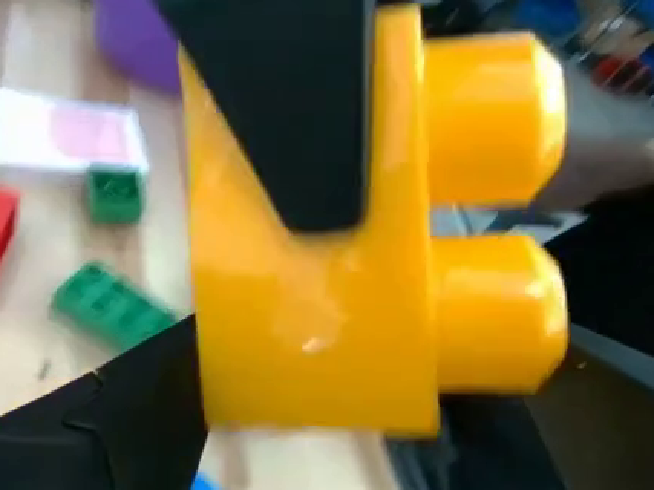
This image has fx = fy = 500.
the spot at pixel column 242, row 461 depth (from camera) (millimeters):
278
point-to-point distance the spot at pixel column 103, row 411–the spot at pixel column 216, row 9 (millimeters):
55
nearest to cam (the spot at pixel column 645, row 49|the spot at pixel column 397, row 316):
spot at pixel column 397, row 316
camera-to-spot at pixel column 71, row 371 distance (millimeters):
263
